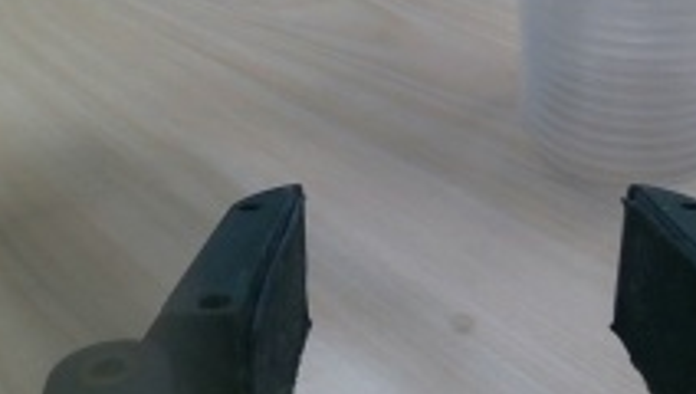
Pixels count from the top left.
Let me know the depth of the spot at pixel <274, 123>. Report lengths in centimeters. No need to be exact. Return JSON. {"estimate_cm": 26}
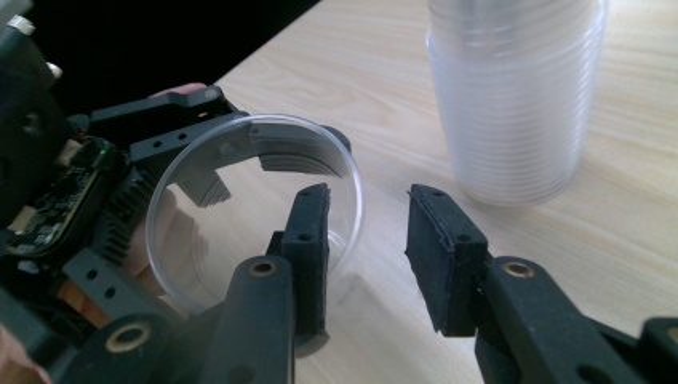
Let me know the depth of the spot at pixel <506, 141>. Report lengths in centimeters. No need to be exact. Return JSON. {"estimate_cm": 16}
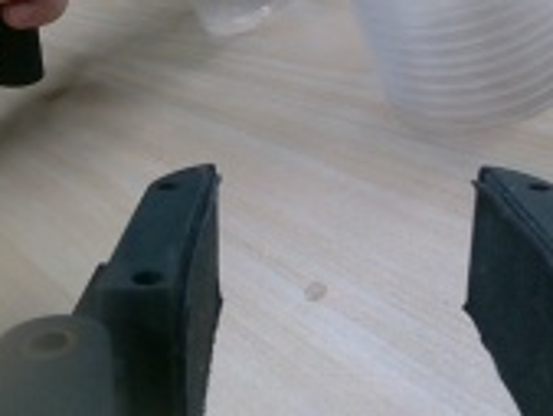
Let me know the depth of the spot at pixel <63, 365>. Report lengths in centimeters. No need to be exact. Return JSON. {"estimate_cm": 7}
